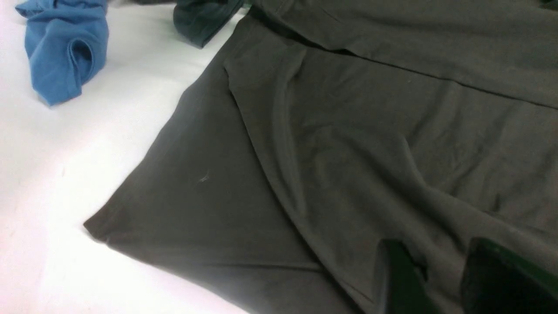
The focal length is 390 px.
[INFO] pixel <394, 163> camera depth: 41.2 cm
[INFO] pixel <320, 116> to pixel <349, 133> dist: 4.5 cm
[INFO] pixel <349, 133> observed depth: 44.4 cm
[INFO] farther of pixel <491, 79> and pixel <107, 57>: pixel <107, 57>
